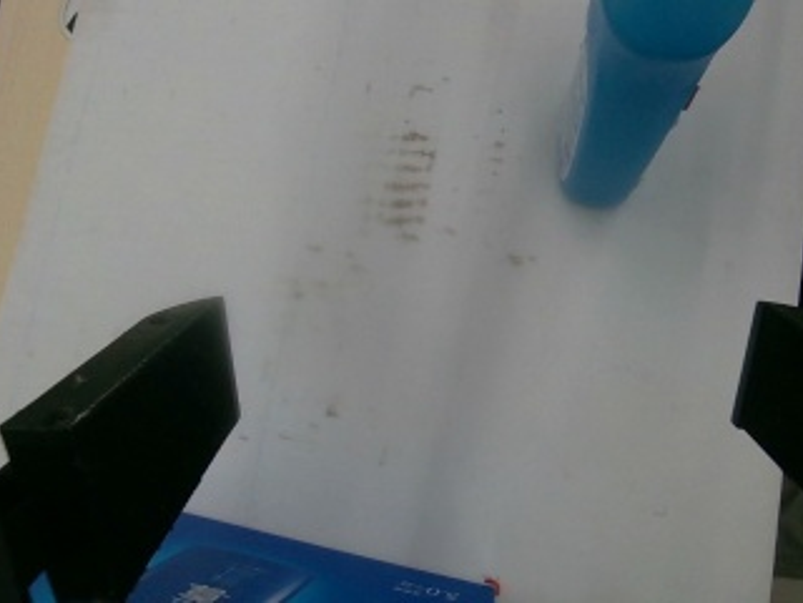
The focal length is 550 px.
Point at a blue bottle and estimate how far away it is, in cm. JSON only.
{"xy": [656, 38], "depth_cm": 17.7}
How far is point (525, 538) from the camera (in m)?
0.31
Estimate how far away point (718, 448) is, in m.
0.30
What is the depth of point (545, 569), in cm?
30.5
